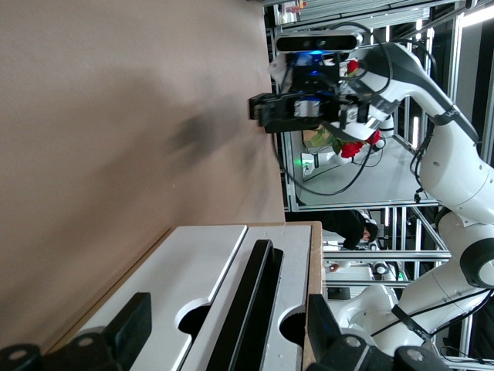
Check the distance from my fingertips to the handle @ (x=247, y=309). Answer in centimetres. Number only.
4.4
